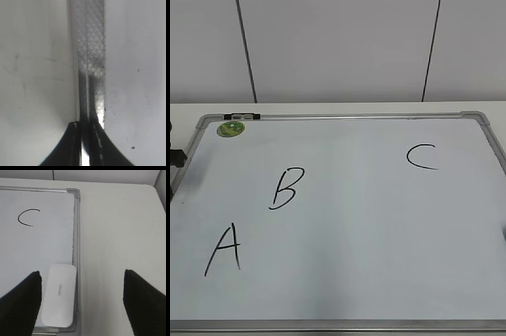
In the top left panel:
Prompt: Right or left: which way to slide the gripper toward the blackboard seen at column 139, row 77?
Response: right

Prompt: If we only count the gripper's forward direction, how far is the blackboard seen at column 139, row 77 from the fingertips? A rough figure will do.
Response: around 1 cm

